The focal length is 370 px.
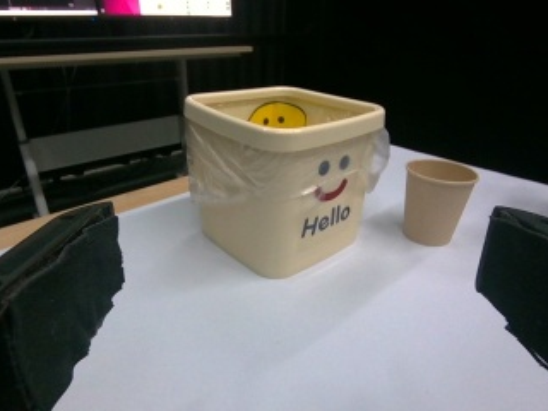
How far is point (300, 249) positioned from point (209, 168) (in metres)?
0.117

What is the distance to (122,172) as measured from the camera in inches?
87.95

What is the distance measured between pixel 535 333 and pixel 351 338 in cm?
23.0

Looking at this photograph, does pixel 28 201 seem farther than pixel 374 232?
Yes

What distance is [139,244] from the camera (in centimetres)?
41.0

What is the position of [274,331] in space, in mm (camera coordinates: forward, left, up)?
(300, -1, -102)

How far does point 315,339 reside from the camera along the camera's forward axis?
29.3 centimetres

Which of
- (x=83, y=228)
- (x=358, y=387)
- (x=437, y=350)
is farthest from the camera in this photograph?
(x=437, y=350)

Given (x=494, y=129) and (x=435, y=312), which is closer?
(x=435, y=312)

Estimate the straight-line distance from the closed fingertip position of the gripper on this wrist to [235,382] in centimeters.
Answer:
18.5

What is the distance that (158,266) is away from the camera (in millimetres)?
374

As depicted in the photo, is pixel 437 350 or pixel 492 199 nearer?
pixel 437 350

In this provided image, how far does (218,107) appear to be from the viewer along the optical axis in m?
0.409

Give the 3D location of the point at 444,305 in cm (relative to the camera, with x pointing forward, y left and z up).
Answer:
(33.3, -15.1, -8.9)

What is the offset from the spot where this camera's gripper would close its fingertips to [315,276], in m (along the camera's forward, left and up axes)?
(0.253, -0.034, -0.062)

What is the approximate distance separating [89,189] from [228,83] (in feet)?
3.342

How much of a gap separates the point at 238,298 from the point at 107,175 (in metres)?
2.110

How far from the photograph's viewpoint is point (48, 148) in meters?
1.666

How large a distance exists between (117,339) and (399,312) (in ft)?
0.769

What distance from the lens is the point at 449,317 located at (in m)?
0.320

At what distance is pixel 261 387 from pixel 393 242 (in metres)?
0.241

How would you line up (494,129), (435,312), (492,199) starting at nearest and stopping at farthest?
(435,312), (492,199), (494,129)

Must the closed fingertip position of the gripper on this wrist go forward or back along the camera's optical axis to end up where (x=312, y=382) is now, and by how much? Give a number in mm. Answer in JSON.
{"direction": "forward", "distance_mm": 144}

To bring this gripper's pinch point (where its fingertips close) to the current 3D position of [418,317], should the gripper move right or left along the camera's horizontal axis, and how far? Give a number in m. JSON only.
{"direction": "right", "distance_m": 0.116}

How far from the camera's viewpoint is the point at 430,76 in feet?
3.280

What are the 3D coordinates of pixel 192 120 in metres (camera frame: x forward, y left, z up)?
(0.359, 0.079, 0.082)

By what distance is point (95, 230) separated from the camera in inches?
3.07
